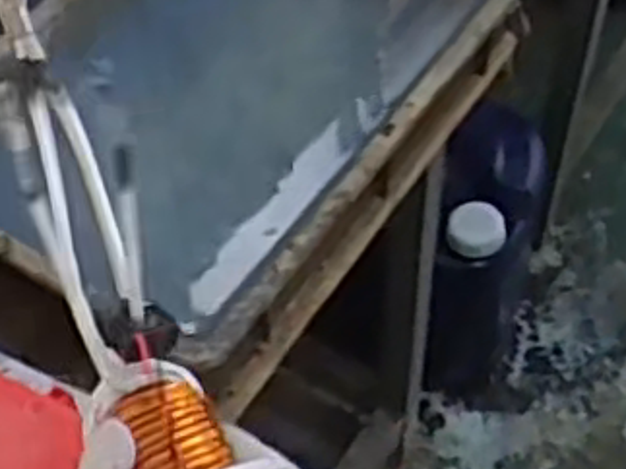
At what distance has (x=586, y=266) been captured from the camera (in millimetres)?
1941

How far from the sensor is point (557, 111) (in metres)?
1.633

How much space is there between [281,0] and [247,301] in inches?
12.67

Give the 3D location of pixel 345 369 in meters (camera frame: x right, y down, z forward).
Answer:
(0.047, 0.190, 1.625)

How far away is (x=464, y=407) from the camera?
171.1cm

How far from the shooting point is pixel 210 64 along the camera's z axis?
0.931 metres

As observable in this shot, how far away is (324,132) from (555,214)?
112.9 cm

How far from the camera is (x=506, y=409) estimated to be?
1.723 metres

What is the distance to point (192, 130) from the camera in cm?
89.6

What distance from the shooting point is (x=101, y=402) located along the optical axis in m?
0.477

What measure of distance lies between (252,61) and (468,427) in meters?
0.916

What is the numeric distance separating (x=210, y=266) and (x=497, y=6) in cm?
30.9

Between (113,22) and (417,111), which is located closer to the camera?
(417,111)

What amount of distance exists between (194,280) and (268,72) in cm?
22.1

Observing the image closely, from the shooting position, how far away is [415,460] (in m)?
1.649

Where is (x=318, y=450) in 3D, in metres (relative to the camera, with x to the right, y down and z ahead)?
(0.009, 0.326, 1.733)

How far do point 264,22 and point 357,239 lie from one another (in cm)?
20.0

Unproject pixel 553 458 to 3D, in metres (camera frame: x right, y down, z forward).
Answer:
(0.353, 0.328, 1.667)

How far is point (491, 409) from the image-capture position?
67.83 inches
